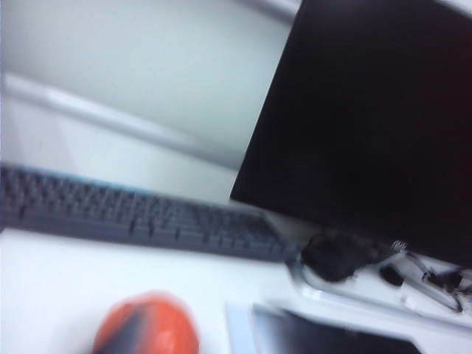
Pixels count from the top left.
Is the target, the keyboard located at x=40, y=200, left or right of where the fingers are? That's left.
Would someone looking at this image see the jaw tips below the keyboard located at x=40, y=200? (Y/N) Y.
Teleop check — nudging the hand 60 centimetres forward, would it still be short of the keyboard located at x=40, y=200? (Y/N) N
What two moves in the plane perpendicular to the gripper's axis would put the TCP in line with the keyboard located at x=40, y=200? The gripper should go 23.4 centimetres left and 13.9 centimetres down.
